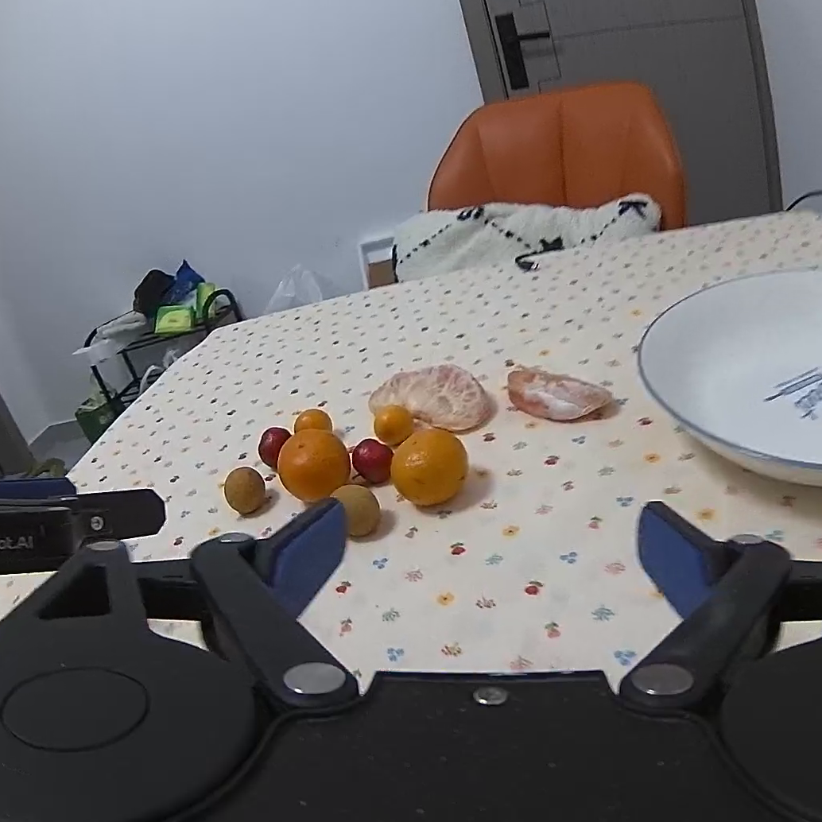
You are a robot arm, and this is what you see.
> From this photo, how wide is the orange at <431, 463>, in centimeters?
Approximately 3.8cm.
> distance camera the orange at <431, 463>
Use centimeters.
The depth is 28.4cm.
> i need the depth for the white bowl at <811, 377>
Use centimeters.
30.5cm, roughly.
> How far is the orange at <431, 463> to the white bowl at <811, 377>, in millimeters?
Roughly 216mm.
